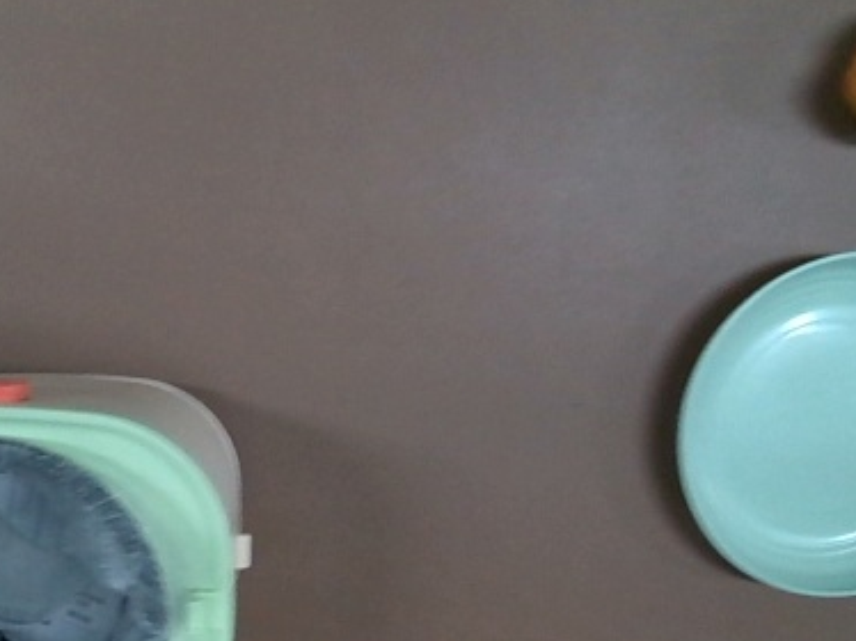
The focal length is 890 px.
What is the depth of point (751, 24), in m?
0.47
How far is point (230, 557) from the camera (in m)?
0.36
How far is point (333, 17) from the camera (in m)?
0.47
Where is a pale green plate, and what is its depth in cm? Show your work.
Position in the image: (854, 420)
Opposite edges: (854, 252), (854, 596)
Span in pixels = 596 - 252 = 344 px
Actual span ≈ 19.9 cm
Depth = focal length × actual span / span in pixels = 890 × 19.9 / 344 = 51.5 cm
